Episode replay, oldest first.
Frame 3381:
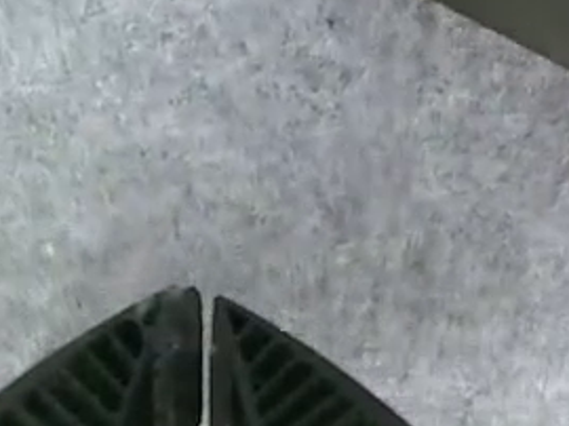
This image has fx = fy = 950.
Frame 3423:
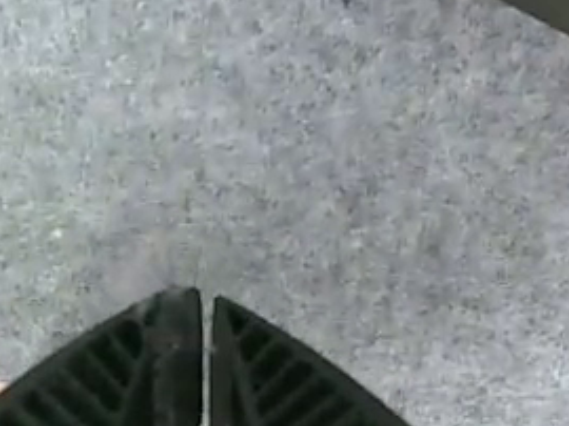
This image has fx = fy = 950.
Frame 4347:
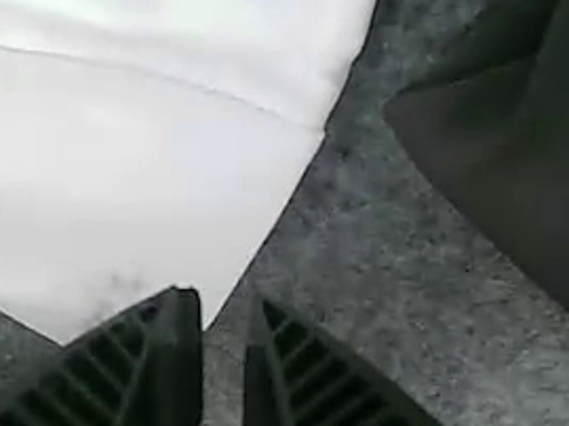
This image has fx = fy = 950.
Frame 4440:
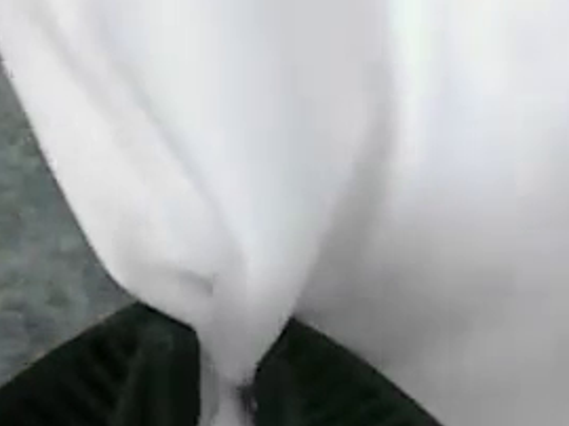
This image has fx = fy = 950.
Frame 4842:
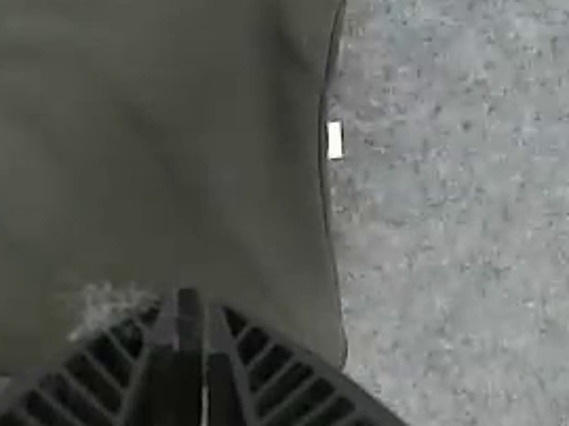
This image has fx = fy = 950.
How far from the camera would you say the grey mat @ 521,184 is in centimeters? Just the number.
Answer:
42.3
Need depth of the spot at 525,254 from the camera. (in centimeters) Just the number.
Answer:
41.8
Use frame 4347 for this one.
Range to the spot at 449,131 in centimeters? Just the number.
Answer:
15.7
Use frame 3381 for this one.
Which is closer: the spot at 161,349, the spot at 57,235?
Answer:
spot at 161,349
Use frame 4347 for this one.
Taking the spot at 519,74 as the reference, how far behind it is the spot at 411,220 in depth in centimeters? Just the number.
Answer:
5.1
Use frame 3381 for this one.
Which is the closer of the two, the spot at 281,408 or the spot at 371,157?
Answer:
spot at 281,408
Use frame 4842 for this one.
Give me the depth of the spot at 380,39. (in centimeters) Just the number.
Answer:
40.7
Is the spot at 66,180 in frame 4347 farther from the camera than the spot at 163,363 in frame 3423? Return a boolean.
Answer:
true
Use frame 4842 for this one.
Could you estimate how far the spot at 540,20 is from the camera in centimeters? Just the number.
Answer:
44.1
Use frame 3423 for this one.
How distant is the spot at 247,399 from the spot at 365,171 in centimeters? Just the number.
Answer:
11.2
